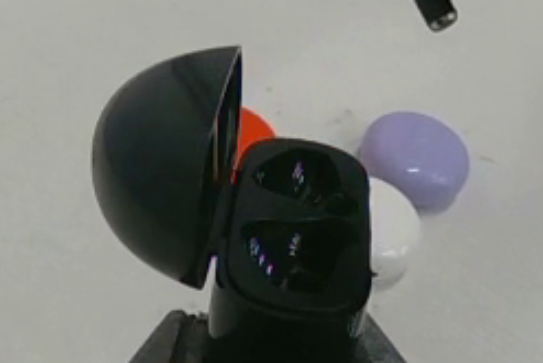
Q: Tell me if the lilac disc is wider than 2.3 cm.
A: Yes.
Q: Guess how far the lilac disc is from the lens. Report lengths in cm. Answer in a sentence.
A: Its depth is about 37.4 cm.
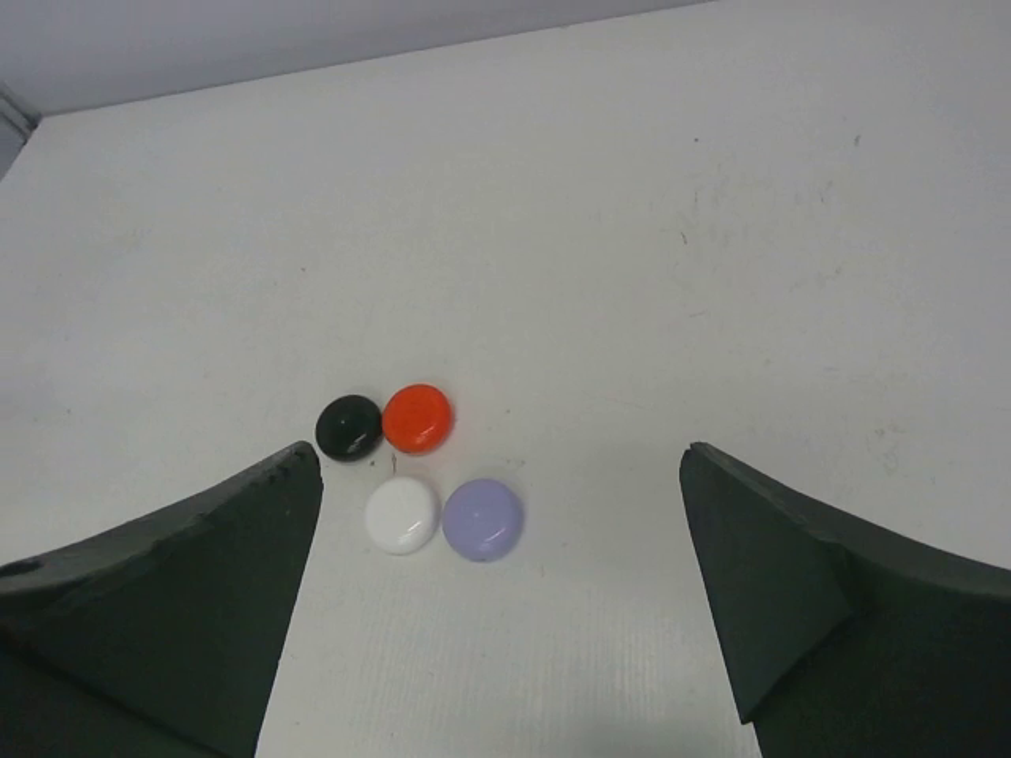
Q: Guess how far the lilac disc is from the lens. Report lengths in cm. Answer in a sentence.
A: Its depth is about 36.7 cm.
